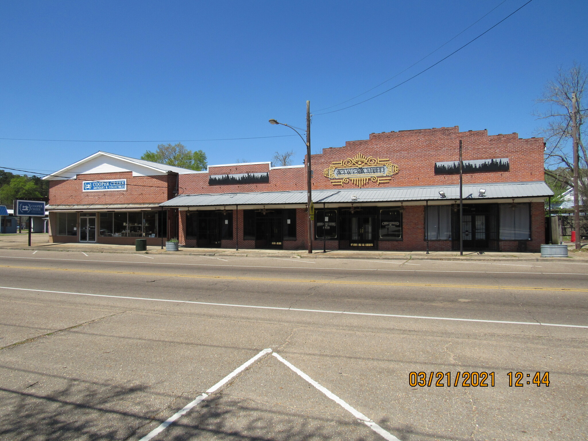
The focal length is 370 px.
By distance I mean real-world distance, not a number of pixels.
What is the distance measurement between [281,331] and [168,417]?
2.96 metres

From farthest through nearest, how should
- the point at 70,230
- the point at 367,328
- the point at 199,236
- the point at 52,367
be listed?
1. the point at 70,230
2. the point at 199,236
3. the point at 367,328
4. the point at 52,367

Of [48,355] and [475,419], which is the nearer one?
[475,419]

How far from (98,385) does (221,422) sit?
6.08 feet

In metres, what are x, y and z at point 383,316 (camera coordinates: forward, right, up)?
(7.25, 1.74, -1.87)

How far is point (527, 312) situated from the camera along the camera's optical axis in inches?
291

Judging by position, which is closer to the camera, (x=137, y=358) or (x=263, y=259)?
(x=137, y=358)

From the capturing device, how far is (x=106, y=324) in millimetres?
7027

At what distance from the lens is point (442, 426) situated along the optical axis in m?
3.40

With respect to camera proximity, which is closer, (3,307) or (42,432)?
(42,432)

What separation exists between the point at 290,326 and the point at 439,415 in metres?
3.45

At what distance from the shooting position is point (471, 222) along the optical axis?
21.6 m

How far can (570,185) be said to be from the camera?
84.6 ft

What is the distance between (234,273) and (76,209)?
75.6ft

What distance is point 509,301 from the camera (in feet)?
27.3

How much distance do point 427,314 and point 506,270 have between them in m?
8.62

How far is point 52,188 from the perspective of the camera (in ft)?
107

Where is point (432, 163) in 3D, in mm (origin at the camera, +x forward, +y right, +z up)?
(21828, 8090, 3318)

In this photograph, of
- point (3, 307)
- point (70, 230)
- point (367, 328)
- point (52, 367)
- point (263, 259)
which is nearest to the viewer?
point (52, 367)

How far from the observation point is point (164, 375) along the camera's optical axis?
4.64 m

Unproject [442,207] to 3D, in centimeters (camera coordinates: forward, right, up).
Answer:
(2161, 857, 77)

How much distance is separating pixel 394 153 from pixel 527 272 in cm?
1132

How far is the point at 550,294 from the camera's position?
907 cm
